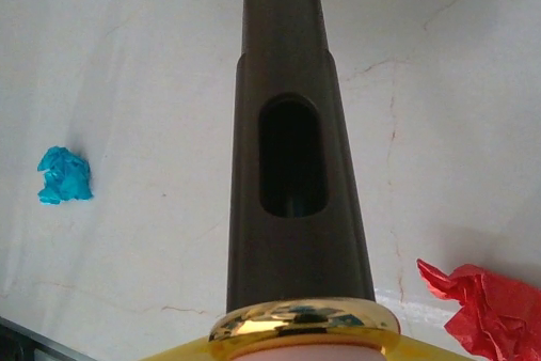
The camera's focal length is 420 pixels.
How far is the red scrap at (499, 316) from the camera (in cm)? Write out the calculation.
True span ≈ 3.4 cm
Opposite edges: (482, 355), (516, 280)
Span in pixels = sqrt((516 - 482)^2 + (355 - 280)^2) = 82 px
Distance = focal length * true span / span in pixels = 420 * 3.4 / 82 = 17.4 cm
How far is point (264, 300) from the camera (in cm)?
6.5
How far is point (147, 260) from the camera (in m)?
0.29
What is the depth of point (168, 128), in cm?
26.6
